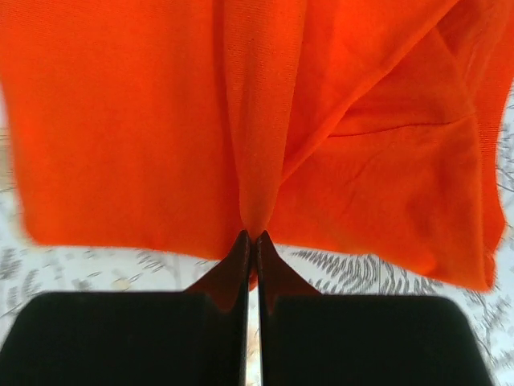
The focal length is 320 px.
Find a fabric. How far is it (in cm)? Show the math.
Position in the image: (331, 125)
Endpoints: (13, 145), (495, 145)
Apparent size = 495 − 13 = 482 px
Physical size ≈ 25.1 cm
Distance from the camera = focal length × physical size / apparent size = 320 × 25.1 / 482 = 16.7 cm
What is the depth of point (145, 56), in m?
0.15
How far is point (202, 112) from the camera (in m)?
0.16
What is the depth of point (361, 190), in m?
0.17
